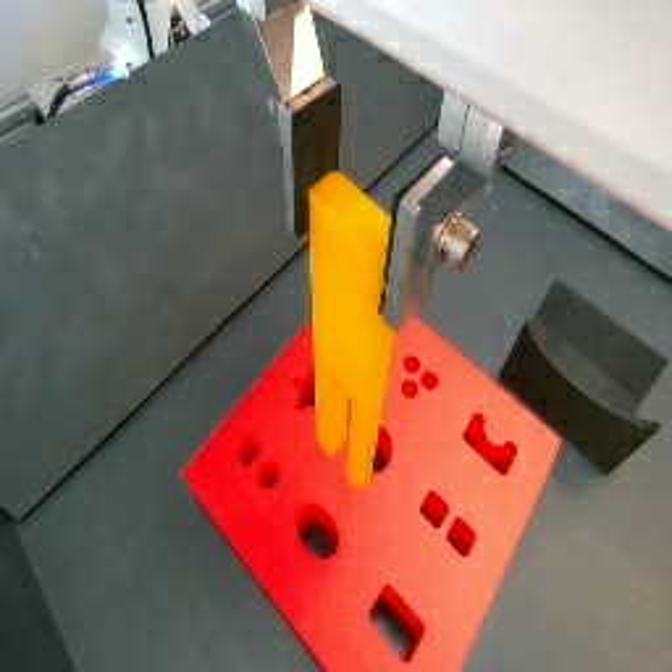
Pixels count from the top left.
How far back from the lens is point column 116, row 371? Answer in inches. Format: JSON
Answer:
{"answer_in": 15.7}
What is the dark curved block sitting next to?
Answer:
It's next to the red board with the cut-out holes.
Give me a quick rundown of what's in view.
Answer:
A metal two-jaw gripper is at a yellow piece with two prongs, above a red board with variously shaped holes. A dark block with a curved face sits on the grey surface to the right. There are grey panels around the work area and some white equipment with cabling at the top left.
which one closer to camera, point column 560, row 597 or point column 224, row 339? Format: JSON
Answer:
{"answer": "point column 560, row 597"}
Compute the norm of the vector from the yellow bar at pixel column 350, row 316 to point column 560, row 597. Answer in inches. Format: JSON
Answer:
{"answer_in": 12.3}
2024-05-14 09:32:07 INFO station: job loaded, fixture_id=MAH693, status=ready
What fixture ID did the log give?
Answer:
MAH693
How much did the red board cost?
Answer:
Can't tell the price of the board from a photo.
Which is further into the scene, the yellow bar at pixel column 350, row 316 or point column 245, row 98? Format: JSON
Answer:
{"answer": "point column 245, row 98"}
